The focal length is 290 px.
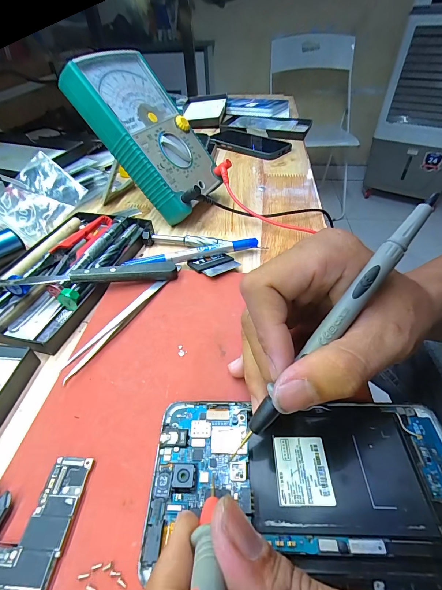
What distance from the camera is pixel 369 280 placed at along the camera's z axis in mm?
128

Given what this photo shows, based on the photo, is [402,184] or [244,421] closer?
[244,421]

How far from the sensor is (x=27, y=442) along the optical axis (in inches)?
6.27

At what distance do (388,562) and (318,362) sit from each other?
86mm

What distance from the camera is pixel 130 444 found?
0.16 m

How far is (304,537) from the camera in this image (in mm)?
123

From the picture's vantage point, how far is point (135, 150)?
0.29m

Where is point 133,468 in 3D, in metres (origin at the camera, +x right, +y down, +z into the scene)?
(-0.045, 0.089, 0.148)

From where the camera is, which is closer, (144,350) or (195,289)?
(144,350)

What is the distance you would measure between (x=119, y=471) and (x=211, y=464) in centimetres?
4.8

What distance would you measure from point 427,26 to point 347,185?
2.672ft

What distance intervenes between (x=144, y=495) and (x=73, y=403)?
0.07 m

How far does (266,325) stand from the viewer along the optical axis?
129 millimetres

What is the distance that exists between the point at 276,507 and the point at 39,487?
11.4 cm

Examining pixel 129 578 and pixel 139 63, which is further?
pixel 139 63

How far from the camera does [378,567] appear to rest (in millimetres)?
117

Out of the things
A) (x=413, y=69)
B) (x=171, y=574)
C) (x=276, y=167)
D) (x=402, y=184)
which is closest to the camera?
(x=171, y=574)

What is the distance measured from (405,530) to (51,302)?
0.27 m

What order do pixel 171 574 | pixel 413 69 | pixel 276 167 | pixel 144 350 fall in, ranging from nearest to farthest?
pixel 171 574, pixel 144 350, pixel 276 167, pixel 413 69

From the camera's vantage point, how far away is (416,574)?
115 millimetres

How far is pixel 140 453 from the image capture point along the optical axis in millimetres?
153

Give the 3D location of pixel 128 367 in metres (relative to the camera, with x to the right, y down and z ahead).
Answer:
(-0.062, 0.048, 0.193)

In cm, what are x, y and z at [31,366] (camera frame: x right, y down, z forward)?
(-13.1, 4.9, 20.1)
